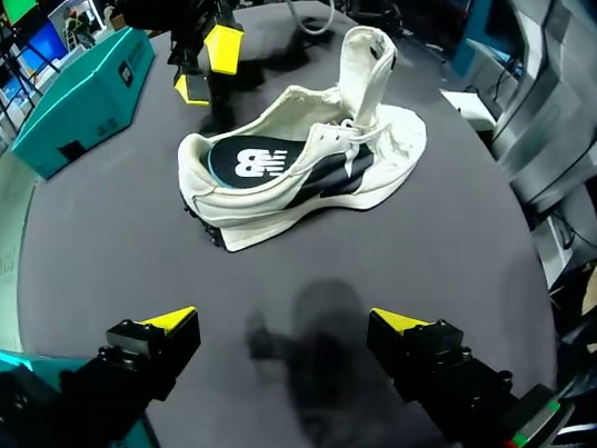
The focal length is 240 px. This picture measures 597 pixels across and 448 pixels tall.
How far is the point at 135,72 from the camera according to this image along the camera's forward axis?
1.133ft

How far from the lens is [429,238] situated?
0.808ft

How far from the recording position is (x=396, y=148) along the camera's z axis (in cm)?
21.8

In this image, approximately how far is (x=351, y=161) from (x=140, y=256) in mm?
263

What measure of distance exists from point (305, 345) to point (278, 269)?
3.21 inches

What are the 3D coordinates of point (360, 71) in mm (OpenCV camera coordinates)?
(55, -134, 170)

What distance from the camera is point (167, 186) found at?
0.914ft

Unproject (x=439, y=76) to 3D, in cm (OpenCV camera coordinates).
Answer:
(132.7, -139.1, 158.6)

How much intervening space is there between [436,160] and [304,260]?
9.38 inches

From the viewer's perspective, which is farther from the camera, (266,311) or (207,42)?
(266,311)

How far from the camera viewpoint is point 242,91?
34.9cm

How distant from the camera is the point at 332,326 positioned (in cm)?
21.4

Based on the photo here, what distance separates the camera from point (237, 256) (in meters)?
0.242

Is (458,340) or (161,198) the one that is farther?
(161,198)

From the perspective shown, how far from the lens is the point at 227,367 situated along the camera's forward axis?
0.197 metres

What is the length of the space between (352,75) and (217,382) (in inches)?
12.75

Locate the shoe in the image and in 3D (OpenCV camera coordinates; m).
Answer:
[302, 161], at (0.003, -0.046, 0.170)

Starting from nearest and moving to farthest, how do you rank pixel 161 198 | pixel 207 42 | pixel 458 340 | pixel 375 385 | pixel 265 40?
pixel 458 340, pixel 207 42, pixel 375 385, pixel 161 198, pixel 265 40
